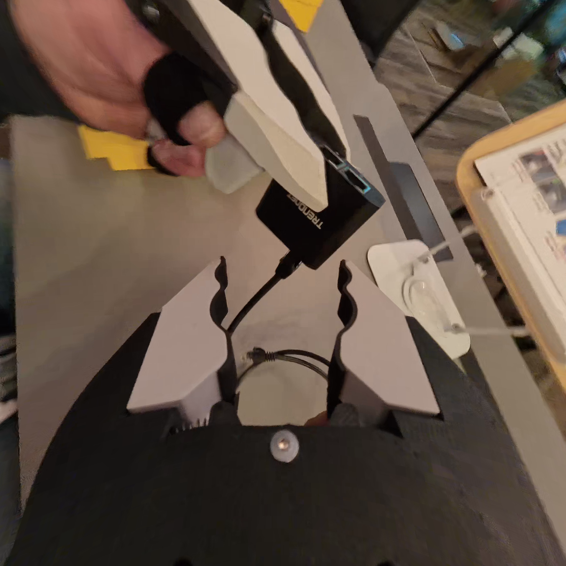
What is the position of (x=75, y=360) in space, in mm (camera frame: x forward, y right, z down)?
(232, -203, 76)

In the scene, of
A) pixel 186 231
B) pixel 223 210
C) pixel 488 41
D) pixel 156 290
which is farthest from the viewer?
pixel 488 41

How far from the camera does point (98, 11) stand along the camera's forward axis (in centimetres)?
10.2

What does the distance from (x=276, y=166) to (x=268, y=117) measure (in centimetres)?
1.7

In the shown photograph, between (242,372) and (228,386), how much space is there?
0.740 ft

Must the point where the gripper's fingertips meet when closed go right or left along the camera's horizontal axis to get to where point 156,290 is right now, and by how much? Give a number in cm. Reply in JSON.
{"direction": "left", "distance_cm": 14.9}

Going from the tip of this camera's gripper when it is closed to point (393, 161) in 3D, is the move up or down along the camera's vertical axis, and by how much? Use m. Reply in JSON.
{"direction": "up", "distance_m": 0.267}

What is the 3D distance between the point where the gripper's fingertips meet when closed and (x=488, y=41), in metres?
4.296

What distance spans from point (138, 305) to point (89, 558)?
0.875ft

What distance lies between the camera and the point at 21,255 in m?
0.243

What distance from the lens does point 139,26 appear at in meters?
0.099

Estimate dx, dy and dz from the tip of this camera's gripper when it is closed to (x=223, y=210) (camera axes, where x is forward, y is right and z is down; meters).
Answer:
(0.194, -0.087, -0.092)

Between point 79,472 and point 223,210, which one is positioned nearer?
point 79,472

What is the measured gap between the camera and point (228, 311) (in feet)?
0.992

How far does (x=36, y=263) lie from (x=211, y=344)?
289 mm

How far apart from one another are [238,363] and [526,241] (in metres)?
0.357

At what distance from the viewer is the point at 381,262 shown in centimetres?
42.5

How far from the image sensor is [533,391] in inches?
18.36

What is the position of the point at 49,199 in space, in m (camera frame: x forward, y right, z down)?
(0.268, -0.264, -0.094)

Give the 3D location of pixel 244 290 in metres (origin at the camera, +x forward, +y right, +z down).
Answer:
(0.319, -0.052, 0.010)

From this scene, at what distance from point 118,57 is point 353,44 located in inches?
33.16

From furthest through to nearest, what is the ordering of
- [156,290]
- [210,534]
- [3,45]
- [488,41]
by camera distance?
[488,41] → [156,290] → [3,45] → [210,534]

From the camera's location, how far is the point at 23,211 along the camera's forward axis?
25.5 centimetres

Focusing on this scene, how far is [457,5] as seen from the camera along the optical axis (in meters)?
3.647

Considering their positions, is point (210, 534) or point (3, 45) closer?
point (210, 534)

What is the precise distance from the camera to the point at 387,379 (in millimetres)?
67

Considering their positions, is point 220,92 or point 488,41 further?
point 488,41
